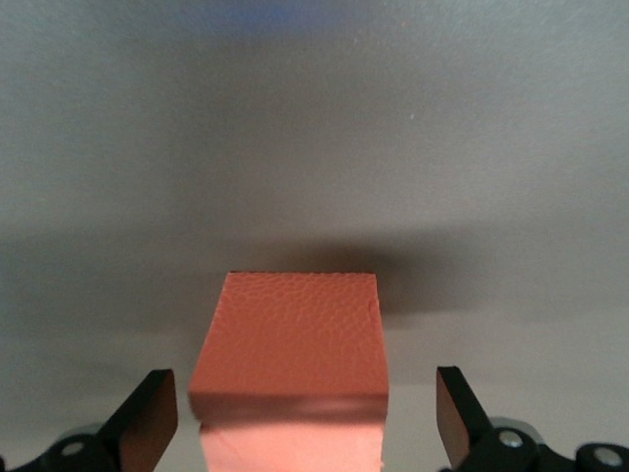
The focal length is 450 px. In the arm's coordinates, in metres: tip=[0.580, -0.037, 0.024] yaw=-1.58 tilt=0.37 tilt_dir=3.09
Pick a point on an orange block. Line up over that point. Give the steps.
Orange block: at (289, 364)
Where the gripper would land: (307, 376)
Error right in the picture ~ -0.003 m
Error up in the picture ~ 0.028 m
Picture right, in the arm's axes = (cos(yaw), sin(yaw)) = (cos(-1.58), sin(-1.58)) = (-0.009, -1.000)
Picture up, in the arm's axes = (-sin(yaw), cos(yaw)) = (1.000, -0.009)
Move = error right * picture right + error up * picture up = -0.003 * (-0.009, -1.000) + 0.028 * (1.000, -0.009) = (0.028, 0.003) m
New position = tip + move = (0.580, -0.037) + (0.028, 0.003) = (0.608, -0.034) m
Distance to move = sqrt(0.028**2 + 0.003**2) = 0.028 m
Lined up before moving (within 0.02 m)? 0.028 >= 0.02, so no
